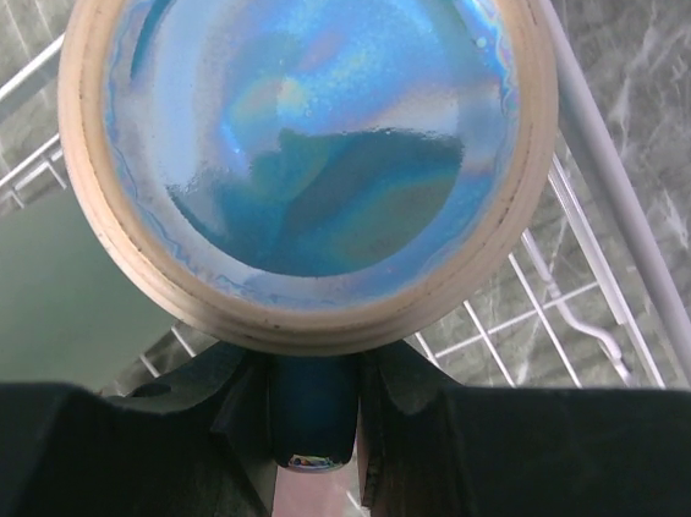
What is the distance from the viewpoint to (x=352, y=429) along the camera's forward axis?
4.21 inches

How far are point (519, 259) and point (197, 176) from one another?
0.203 metres

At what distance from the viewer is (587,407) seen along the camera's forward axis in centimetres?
3.4

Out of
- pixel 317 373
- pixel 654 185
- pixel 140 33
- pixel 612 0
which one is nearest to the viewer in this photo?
pixel 140 33

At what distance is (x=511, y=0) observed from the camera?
7.9cm

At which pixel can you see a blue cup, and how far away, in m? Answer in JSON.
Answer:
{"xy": [308, 136], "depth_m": 0.084}

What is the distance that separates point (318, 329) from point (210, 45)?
52mm

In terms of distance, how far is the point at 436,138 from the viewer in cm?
8.5

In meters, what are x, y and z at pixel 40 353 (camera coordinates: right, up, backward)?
(-0.086, -0.027, -0.134)

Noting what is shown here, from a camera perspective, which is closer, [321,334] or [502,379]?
[321,334]

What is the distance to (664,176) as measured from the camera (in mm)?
226

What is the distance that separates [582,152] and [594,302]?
79 mm

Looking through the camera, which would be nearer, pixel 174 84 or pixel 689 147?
pixel 174 84

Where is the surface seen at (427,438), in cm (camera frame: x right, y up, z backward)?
(0.7, -1.6, -4.4)

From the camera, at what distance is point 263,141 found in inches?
3.28

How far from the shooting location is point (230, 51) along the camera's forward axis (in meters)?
0.081

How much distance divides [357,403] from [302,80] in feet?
0.219

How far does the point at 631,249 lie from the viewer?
0.240m
